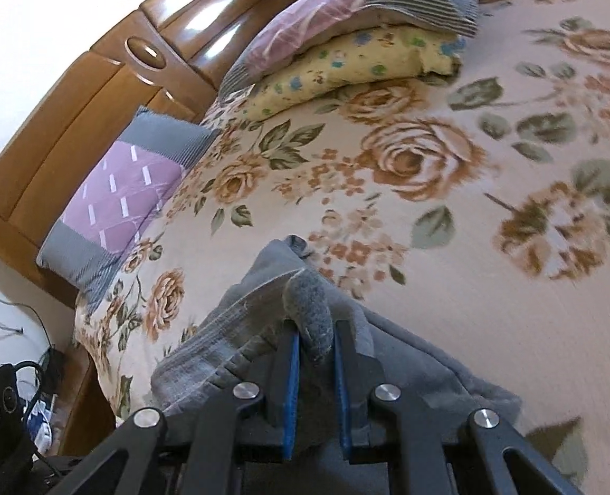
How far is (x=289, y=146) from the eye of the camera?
54.8 cm

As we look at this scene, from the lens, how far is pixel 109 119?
0.89 meters

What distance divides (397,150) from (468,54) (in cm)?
22.0

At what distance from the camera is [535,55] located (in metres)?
0.29

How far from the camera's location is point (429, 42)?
369mm

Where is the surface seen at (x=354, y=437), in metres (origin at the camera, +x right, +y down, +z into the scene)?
(0.011, 0.043, 0.063)

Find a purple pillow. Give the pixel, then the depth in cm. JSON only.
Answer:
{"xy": [122, 192], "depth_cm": 80.7}

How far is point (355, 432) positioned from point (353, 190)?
0.34m

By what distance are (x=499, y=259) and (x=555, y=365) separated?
0.318 feet

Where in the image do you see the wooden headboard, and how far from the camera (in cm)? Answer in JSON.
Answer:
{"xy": [105, 71], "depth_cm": 86.1}

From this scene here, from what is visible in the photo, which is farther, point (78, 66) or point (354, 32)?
point (78, 66)

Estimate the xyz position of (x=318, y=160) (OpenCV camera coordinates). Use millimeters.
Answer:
(20, -129, 469)

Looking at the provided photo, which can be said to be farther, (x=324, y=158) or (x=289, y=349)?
(x=324, y=158)

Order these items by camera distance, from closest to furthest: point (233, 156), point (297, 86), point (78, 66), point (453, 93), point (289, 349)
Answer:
point (289, 349) → point (453, 93) → point (297, 86) → point (233, 156) → point (78, 66)

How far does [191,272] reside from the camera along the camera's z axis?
0.51 m

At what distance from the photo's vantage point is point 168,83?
39.98 inches

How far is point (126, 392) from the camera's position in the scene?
1.401 ft

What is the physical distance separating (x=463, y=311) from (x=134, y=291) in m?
0.63

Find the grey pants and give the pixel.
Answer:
[431,384]

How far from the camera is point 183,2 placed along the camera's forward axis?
99.6cm
